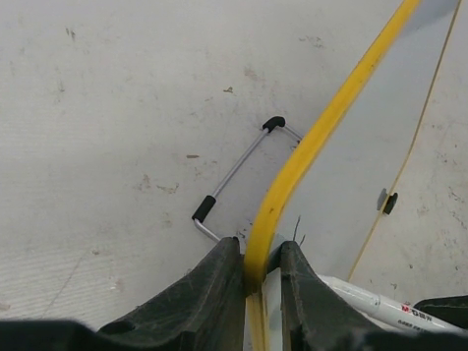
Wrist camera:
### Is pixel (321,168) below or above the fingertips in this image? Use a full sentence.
Pixel (321,168) appears above the fingertips in the image.

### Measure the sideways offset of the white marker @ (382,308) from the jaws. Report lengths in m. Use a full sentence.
The arm's lateral step to align the jaws with the white marker @ (382,308) is 0.048 meters to the right.

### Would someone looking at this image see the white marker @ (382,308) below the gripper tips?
Yes.

